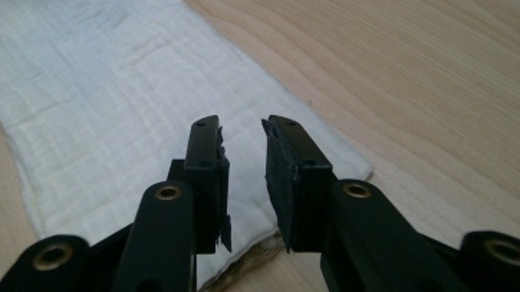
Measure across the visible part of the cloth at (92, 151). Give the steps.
Physical size ≈ 15.3 cm
Edge pixels: (33, 223), (203, 20)
Apparent size = √((203 − 33)² + (223 − 20)²) = 265 px
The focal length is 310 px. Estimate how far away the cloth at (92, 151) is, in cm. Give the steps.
Depth = focal length × physical size / apparent size = 310 × 15.3 / 265 = 17.9 cm
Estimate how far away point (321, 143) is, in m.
0.157
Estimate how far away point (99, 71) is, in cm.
19.8
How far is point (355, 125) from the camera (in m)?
0.161
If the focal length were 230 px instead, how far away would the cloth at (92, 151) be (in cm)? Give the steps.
Depth = focal length × physical size / apparent size = 230 × 15.3 / 265 = 13.3 cm
